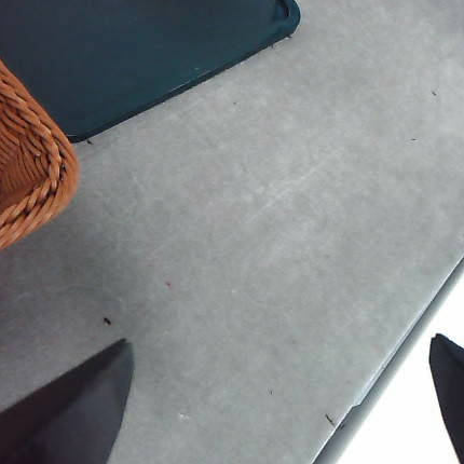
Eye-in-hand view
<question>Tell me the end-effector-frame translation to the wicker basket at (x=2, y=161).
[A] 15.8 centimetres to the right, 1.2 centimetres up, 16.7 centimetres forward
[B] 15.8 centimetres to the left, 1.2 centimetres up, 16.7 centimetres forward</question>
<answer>[B]</answer>
